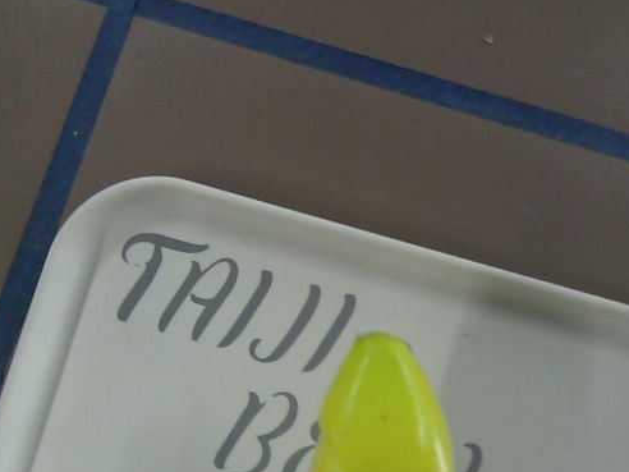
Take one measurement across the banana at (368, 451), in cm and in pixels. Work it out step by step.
True size ≈ 3.0 cm
Opposite edges: (315, 451), (451, 451)
Size in pixels = 451 − 315 = 136 px
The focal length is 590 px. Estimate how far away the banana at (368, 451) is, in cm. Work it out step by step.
Depth = focal length × true size ÷ size in pixels = 590 × 3.0 ÷ 136 = 13.0 cm
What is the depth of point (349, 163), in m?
0.204
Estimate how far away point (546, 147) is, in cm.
20.6
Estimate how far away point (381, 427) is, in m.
0.128
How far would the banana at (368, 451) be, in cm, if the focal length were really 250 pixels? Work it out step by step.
Depth = focal length × true size ÷ size in pixels = 250 × 3.0 ÷ 136 = 5.5 cm
